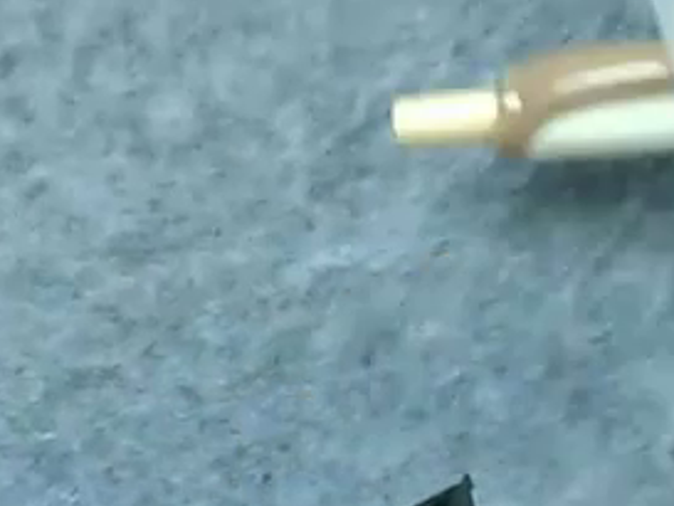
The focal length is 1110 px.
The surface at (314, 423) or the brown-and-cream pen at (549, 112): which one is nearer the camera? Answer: the brown-and-cream pen at (549, 112)
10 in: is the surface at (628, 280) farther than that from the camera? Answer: nope
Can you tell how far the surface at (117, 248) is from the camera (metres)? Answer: 0.150 m
